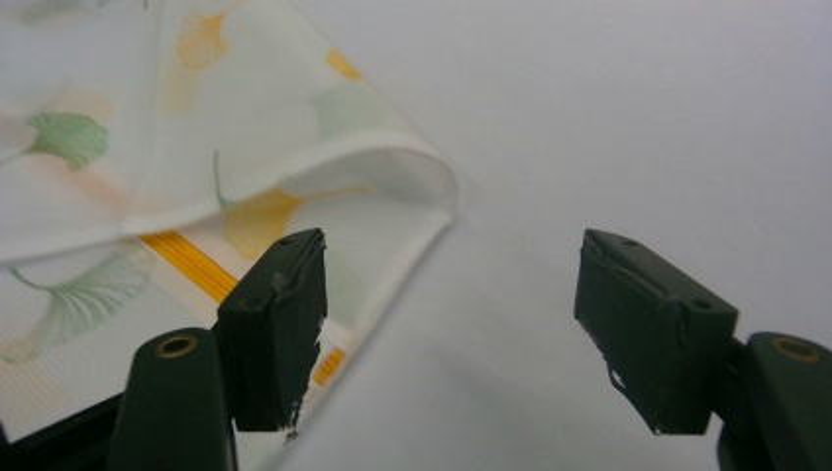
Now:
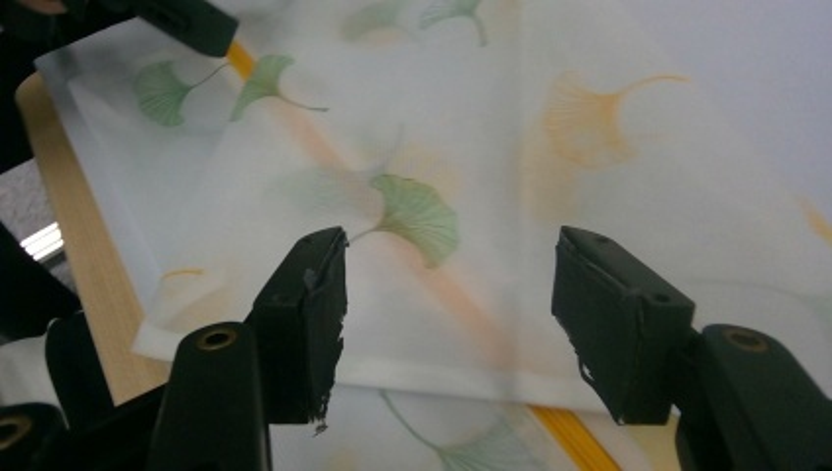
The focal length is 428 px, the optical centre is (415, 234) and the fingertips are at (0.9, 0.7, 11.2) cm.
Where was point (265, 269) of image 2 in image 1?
out of view
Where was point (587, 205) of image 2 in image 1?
[203, 96]
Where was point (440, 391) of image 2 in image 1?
[64, 249]
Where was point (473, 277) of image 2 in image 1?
[113, 168]
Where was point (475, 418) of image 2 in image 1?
[92, 259]
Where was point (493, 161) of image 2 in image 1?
[146, 88]
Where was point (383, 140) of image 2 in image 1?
[48, 91]
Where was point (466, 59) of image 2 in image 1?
[132, 22]
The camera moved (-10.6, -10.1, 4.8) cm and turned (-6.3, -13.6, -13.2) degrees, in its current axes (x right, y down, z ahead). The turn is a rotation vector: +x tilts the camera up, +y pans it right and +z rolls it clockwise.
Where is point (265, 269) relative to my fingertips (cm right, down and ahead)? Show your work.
Match in image 1: out of view, so can't triangulate
Estimated depth: about 19.1 cm
Right of the camera = (x - centre x) * depth / focal length = (265 - 415) * 19.1 / 428 = -6.7 cm
Down from the camera = (y - centre y) * depth / focal length = (269 - 234) * 19.1 / 428 = 1.6 cm
From the fingertips = (right, down, depth) - fingertips = (-6.7, 1.6, 19.1) - (0.9, 0.7, 11.2) = (-7.6, 0.9, 7.9) cm
Is that point where the fingertips would close? no
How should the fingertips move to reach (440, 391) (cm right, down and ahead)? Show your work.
Match in image 1: (64, 249)
Lens distortion: small
Corrected for the turn = (64, 249) rotated by (6.3, 13.6, 13.2) degrees = (215, 144)
Disparity in y = 144 - 391 = -247 px
Pixels from centre = 144 - 234 = -90 px
Depth = (focal length * move down - pixels from centre * move ahead) / disparity = (428 * (-10.1) - (-90) * 4.8) / (-247) = (-4322.8 - (-432)) / (-247) = -3890.8 / (-247) = 15.8 cm
Right of the camera = (x - centre x) * depth / focal length = (440 - 415) * 15.8 / 428 = 0.9 cm
Down from the camera = (y - centre y) * depth / focal length = (391 - 234) * 15.8 / 428 = 5.8 cm
From the fingertips = (right, down, depth) - fingertips = (0.9, 5.8, 15.8) - (0.9, 0.7, 11.2) = (0.0, 5.1, 4.6) cm
Is that point where the fingertips would close? no
